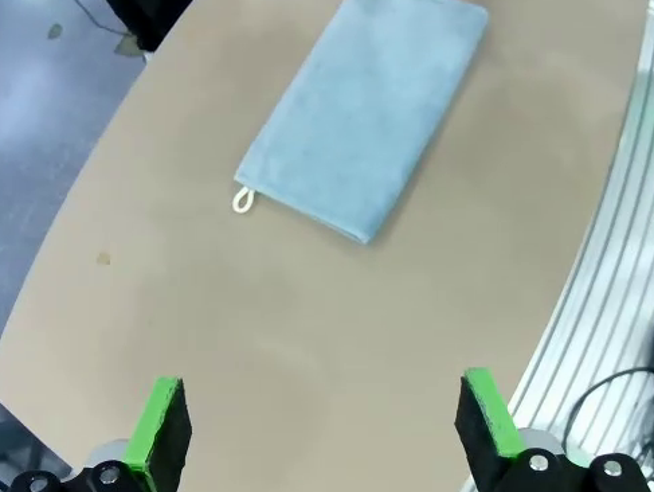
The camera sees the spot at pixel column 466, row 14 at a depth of 572 mm.
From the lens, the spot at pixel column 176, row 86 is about 596 mm away.
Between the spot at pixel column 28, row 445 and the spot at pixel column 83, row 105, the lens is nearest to the spot at pixel column 28, row 445.
